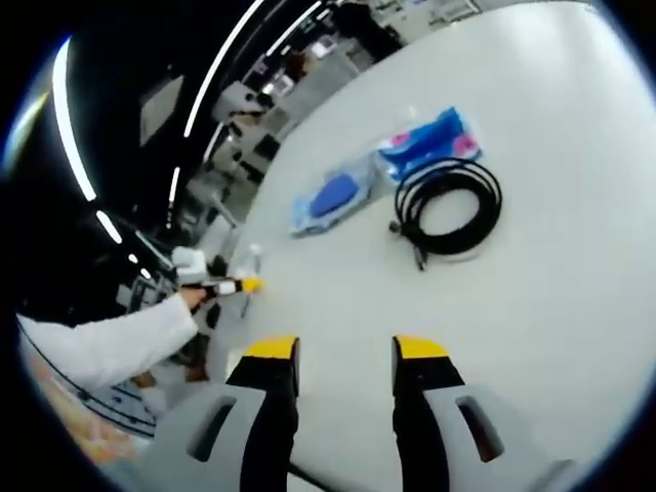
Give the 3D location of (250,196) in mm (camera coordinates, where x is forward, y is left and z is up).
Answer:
(4164, 1857, 881)

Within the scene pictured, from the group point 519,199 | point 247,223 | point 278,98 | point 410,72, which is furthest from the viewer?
point 278,98

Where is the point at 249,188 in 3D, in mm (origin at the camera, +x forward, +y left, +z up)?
(4141, 1882, 1053)

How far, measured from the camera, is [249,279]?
0.430 m

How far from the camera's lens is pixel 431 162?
8.78 inches

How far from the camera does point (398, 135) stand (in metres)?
0.314

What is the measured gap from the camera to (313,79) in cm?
87.1

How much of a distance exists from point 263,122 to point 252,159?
1.346m

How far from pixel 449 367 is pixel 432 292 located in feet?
0.411

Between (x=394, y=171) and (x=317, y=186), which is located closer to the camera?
(x=394, y=171)

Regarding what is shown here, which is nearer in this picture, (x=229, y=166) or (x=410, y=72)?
(x=410, y=72)

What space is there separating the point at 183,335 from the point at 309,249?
313mm

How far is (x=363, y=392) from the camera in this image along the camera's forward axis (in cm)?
18.2

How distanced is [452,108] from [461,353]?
267 millimetres

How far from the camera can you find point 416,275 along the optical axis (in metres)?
0.207

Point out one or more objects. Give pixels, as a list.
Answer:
- black cable [451, 208]

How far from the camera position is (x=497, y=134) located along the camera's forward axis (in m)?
0.190

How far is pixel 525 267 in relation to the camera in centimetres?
12.9
